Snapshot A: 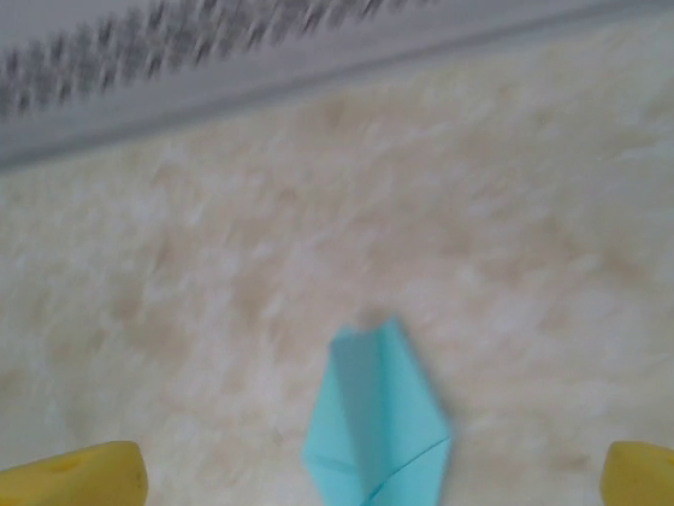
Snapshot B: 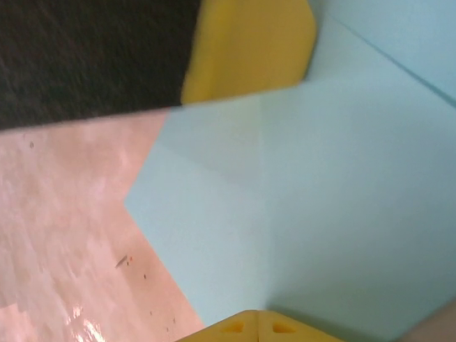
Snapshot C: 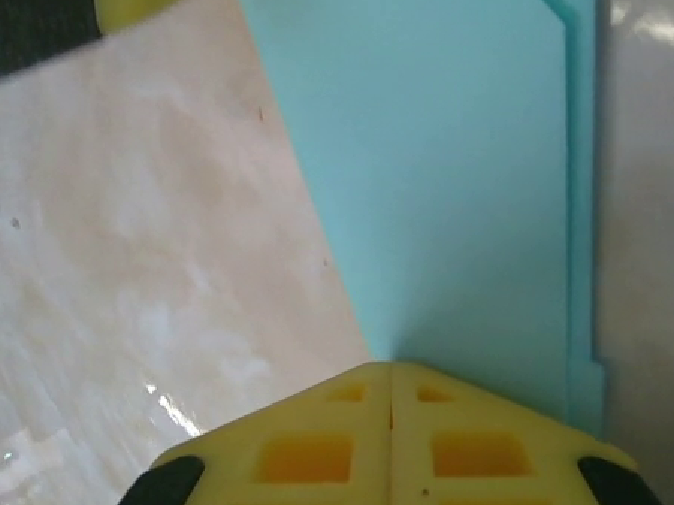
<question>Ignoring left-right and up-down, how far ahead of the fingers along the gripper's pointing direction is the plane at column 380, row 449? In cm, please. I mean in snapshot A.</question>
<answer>16.5 cm</answer>
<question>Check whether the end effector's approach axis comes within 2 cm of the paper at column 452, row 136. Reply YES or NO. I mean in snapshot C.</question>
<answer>NO</answer>
